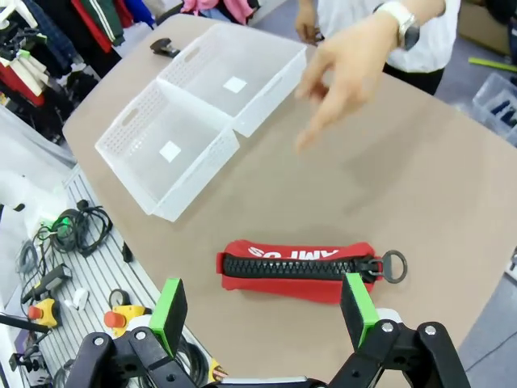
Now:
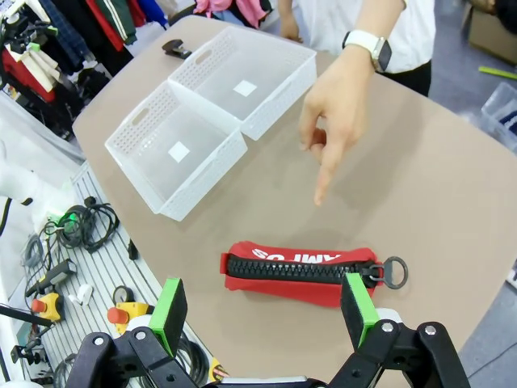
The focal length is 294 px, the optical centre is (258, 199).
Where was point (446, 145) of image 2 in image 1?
[440, 136]
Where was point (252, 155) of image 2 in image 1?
[244, 152]
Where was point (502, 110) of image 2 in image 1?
[493, 100]
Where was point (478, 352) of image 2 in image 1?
[478, 343]
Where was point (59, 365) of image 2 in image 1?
[58, 372]
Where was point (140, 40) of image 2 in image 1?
[128, 40]
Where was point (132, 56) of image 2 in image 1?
[120, 57]
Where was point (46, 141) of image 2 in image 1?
[36, 146]
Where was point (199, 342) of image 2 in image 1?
[197, 344]
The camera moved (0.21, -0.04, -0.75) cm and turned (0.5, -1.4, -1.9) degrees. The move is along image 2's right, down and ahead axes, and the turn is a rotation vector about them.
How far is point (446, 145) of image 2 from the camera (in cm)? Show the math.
In image 1: (440, 136)
Lens distortion: too large to triangulate
Depth ≈ 43.4 cm
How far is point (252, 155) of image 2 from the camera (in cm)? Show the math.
In image 1: (244, 152)
Lens distortion: small
With the camera's turn undone = (244, 152) rotated by (-0.5, 1.4, 1.9) degrees = (253, 154)
Shift in x = 253 − 252 = 1 px, too small to triangulate
Depth ≈ 55.5 cm
